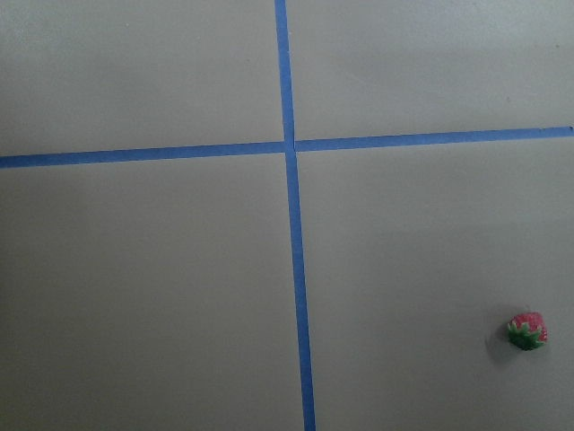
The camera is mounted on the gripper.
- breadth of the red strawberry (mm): 30
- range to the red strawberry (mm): 349
